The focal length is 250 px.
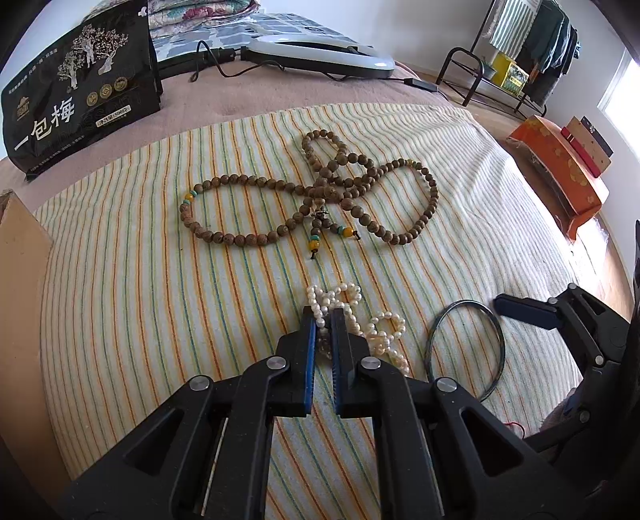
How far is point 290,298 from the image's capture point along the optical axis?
123 mm

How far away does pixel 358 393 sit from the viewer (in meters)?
0.067

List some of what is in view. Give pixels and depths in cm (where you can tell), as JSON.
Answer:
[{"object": "black snack bag", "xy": [80, 80]}, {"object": "wooden bead necklace", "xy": [314, 190]}, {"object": "white appliance", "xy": [320, 52], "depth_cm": 24.5}, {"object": "pearl strand", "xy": [352, 315]}]

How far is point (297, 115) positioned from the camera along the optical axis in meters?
0.204

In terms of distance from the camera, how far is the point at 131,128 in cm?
18.1

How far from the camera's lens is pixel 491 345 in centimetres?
12.8

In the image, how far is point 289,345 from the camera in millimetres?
90

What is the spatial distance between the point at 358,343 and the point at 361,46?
523 millimetres

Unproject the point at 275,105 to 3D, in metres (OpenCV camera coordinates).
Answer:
(-0.047, -0.153, 0.221)

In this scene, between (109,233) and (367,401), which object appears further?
(109,233)

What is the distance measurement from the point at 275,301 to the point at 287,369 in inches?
1.94

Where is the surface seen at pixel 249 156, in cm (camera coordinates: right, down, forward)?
(-5.3, -7.1, 16.8)

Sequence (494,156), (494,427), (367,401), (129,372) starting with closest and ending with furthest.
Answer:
(494,427) → (367,401) → (129,372) → (494,156)

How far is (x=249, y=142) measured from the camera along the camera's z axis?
0.577ft

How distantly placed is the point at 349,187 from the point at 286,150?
0.194 feet

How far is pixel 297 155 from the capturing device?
0.576 ft

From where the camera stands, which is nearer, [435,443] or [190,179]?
[435,443]

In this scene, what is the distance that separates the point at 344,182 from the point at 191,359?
0.465 feet
